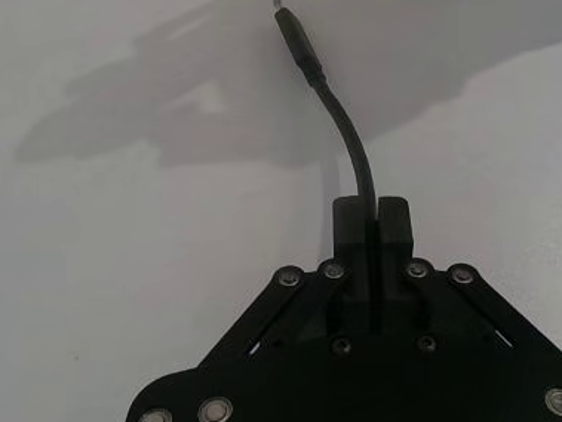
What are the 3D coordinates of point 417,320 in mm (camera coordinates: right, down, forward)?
(33, 27, 141)

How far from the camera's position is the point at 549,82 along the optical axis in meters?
0.262

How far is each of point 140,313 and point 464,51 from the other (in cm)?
19.1

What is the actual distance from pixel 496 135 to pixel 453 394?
17.6cm

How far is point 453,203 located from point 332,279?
0.117 m

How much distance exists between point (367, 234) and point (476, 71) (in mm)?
149

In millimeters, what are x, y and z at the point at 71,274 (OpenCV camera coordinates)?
(-82, 25, 245)

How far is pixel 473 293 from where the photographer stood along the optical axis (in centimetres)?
13.9

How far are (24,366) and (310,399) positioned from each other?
161 mm

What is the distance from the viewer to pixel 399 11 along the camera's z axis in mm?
293

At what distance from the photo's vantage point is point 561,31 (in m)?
0.271

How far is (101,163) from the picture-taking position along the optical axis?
0.267 m

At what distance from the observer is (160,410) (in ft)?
0.359

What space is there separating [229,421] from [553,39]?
0.820 feet

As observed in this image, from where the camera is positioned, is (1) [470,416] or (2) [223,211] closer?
(1) [470,416]

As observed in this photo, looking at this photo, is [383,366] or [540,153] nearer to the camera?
[383,366]

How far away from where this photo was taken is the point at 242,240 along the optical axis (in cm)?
24.1

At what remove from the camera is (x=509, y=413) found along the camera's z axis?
101mm

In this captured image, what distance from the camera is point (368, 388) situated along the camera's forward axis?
10.8cm

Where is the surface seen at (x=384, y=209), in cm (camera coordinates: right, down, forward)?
(3.0, 0.0, 16.4)

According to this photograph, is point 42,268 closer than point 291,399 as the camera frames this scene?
No
